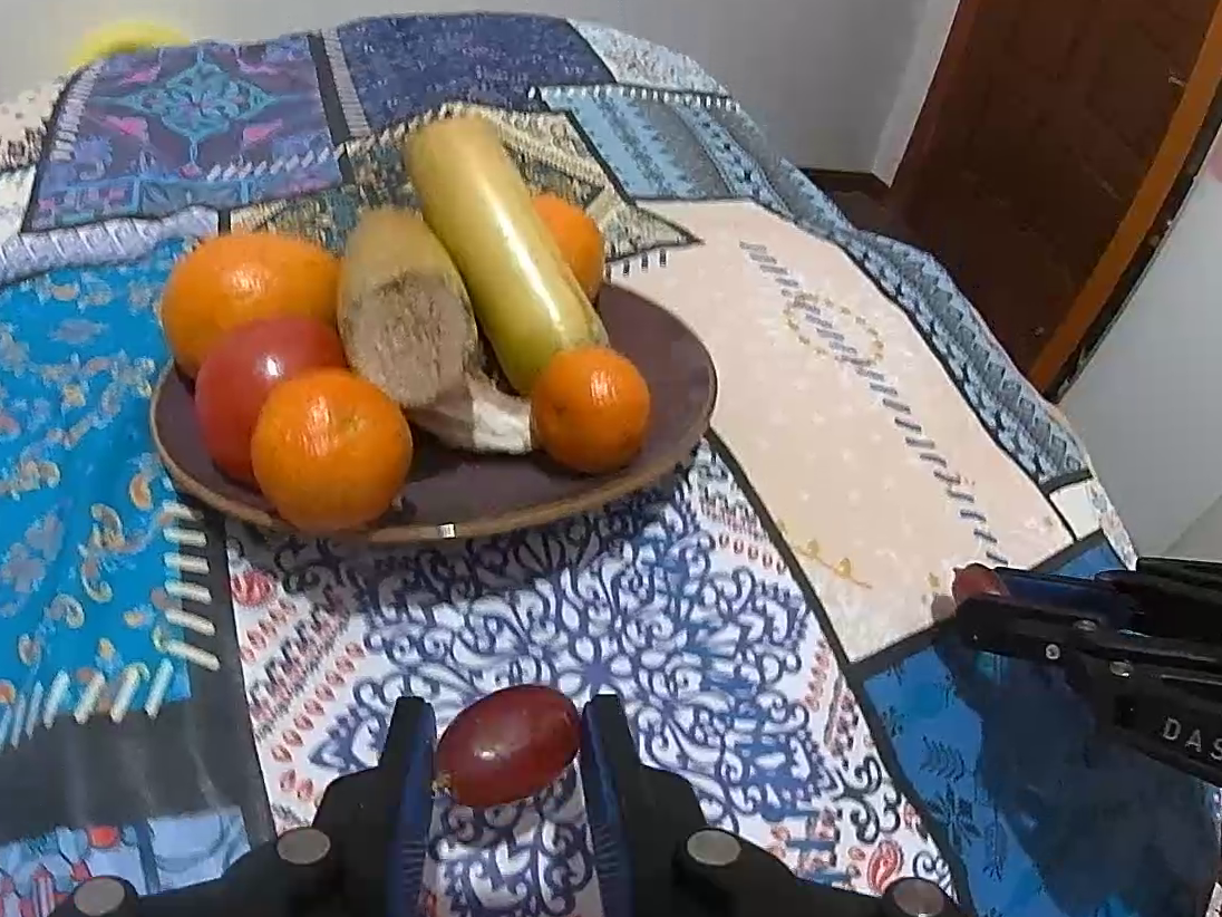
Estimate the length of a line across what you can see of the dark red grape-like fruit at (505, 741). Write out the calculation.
True size ≈ 2.0 cm
Opposite edges: (489, 694), (524, 797)
Size in the image = √((524 - 489)² + (797 - 694)²) = 109 px
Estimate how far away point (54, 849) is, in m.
0.131
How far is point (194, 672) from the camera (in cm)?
16.3
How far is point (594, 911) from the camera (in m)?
0.142
